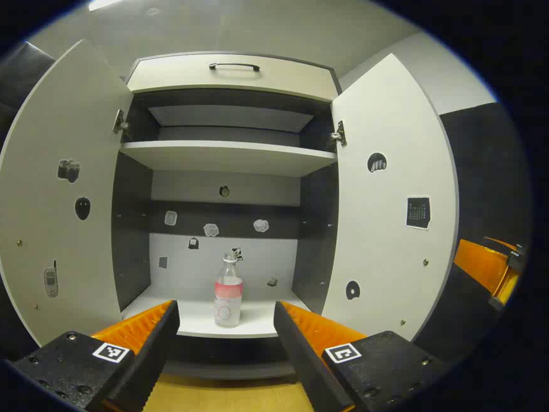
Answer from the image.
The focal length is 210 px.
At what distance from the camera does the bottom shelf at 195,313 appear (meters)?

Roughly 0.413m.

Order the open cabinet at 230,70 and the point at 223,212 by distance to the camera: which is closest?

Closer: the open cabinet at 230,70

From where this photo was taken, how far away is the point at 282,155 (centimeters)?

44.1cm.

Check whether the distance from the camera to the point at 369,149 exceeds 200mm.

Yes.

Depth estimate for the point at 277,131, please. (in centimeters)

Roughly 66.3cm.

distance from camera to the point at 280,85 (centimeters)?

It's about 38.3cm away.

